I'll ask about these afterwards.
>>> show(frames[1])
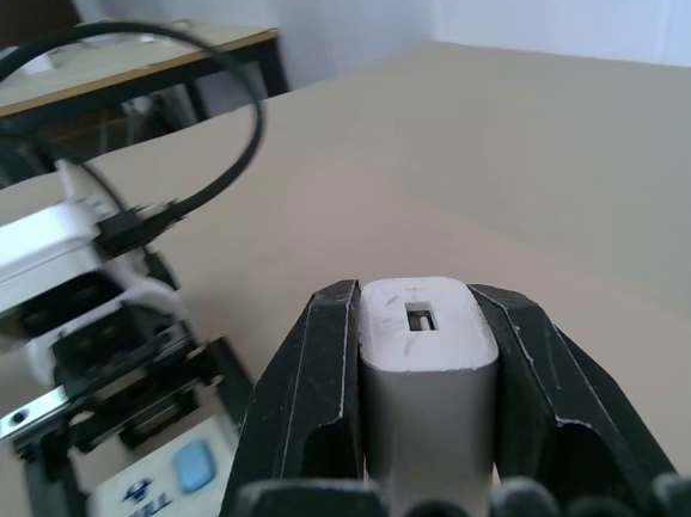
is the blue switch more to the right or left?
left
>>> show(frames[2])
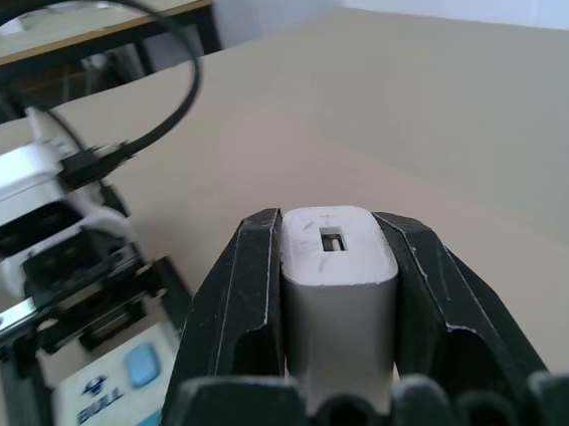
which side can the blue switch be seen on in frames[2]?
left
